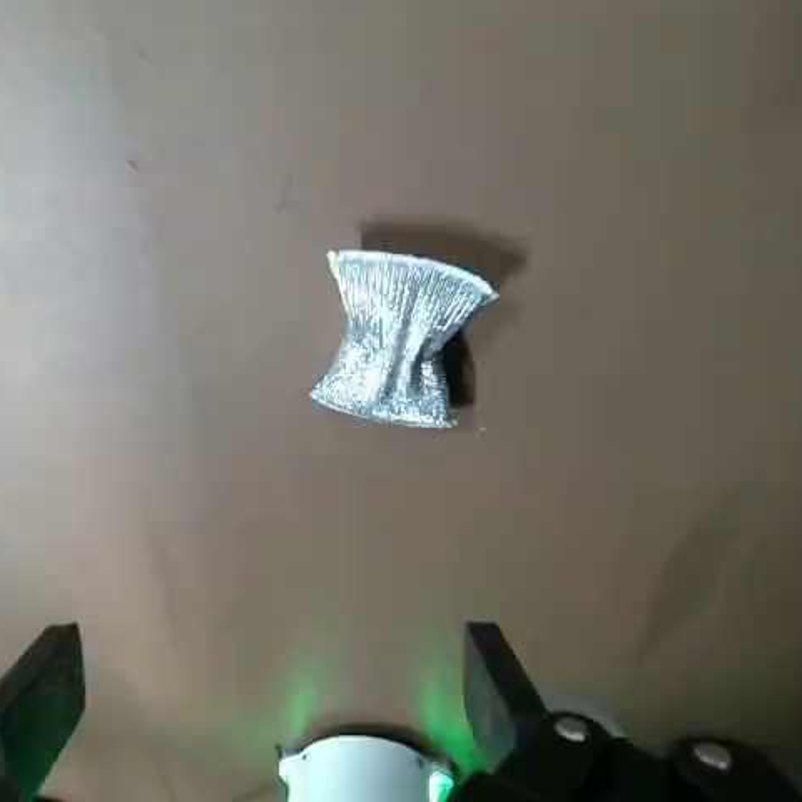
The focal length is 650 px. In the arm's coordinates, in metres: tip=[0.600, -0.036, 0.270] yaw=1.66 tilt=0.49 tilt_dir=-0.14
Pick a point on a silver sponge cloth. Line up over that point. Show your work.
Silver sponge cloth: at (406, 304)
Spot straight below the gripper: (352, 253)
Gap right in the image ≈ 0.032 m
Gap up in the image ≈ -0.025 m
Image right, in the arm's axes = (cos(yaw), sin(yaw)) = (cos(1.66), sin(1.66)) = (-0.089, 0.996)
Image up, in the arm's axes = (-sin(yaw), cos(yaw)) = (-0.996, -0.089)
Move = gap right × image right + gap up × image up = 0.032 × (-0.089, 0.996) + (-0.025) × (-0.996, -0.089) = (0.022, 0.034) m
Target = tip + move = (0.600, -0.036) + (0.022, 0.034) = (0.622, -0.002) m
Length of the move = √(0.022² + 0.034²) = 0.040 m
Lined up already (within 0.02 m)? 0.040 ≥ 0.02, so no
